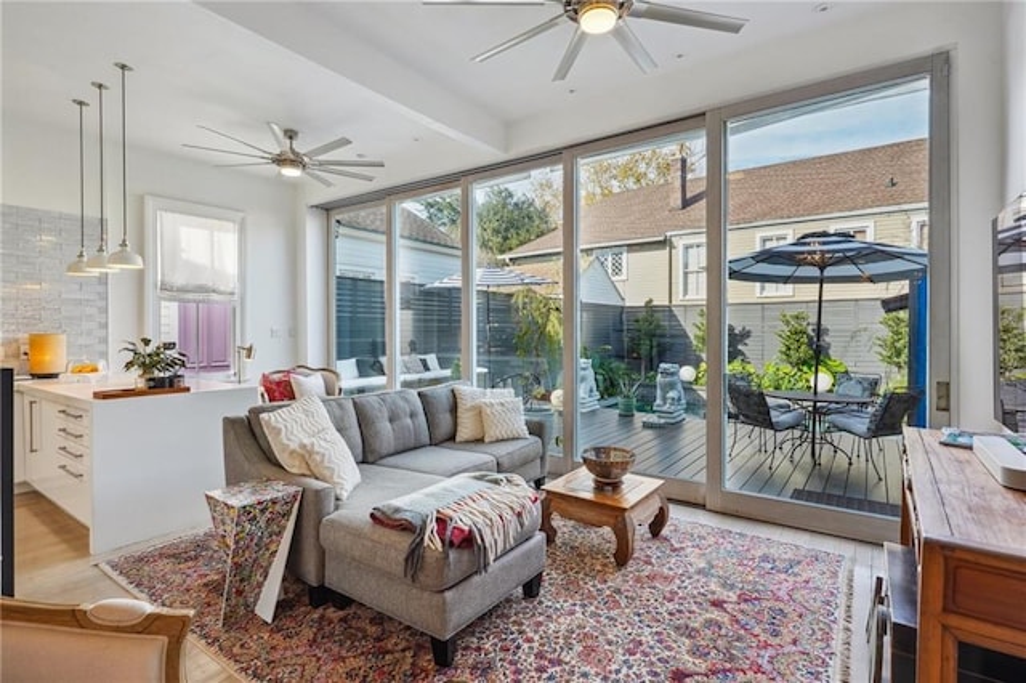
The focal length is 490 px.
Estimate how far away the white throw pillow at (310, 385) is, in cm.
445.7
